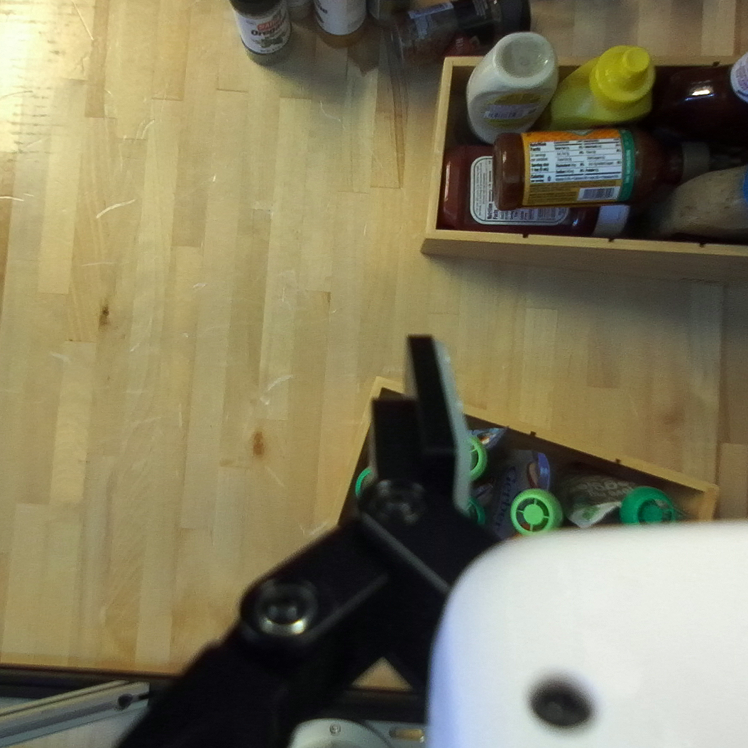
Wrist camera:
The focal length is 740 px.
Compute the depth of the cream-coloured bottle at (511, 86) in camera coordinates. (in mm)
Approx. 504 mm.

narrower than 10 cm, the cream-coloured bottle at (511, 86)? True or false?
True.

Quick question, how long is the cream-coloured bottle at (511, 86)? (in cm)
Approx. 9 cm.

